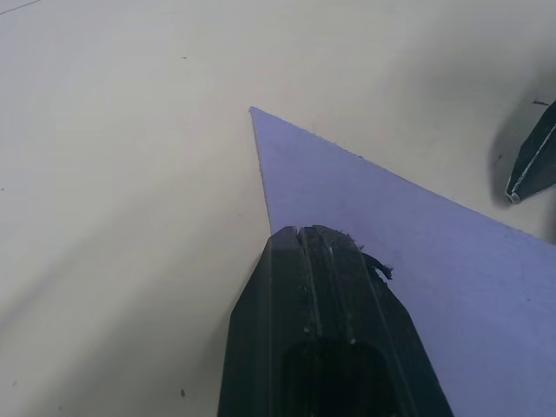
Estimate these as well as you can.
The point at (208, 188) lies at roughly 109 millimetres from the camera.
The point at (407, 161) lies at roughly 123 millimetres from the camera.
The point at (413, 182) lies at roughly 114 millimetres from the camera.
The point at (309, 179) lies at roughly 110 millimetres from the camera.
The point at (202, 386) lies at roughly 78 millimetres from the camera.
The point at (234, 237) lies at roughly 100 millimetres from the camera.
